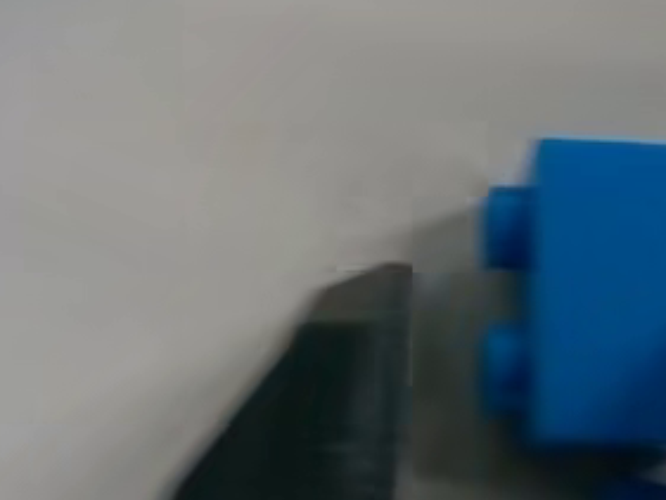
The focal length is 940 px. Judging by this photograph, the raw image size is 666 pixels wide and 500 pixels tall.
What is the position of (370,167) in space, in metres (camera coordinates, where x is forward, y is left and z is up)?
(0.109, -0.005, 0.010)

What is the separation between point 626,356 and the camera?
0.295 feet

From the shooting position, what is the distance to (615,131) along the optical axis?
0.334 ft

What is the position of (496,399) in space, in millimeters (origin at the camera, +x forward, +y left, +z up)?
(98, -17, -16)

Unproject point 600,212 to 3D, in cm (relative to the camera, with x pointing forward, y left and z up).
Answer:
(9.7, -2.8, 0.4)

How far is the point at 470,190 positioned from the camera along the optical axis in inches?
4.09

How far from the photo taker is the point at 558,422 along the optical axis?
90 millimetres

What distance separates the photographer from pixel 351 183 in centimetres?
10.8

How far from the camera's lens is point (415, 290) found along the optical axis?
0.101m

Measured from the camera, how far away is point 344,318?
0.286ft

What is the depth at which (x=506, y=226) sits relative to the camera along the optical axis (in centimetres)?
10.4

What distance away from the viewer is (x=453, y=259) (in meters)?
0.101
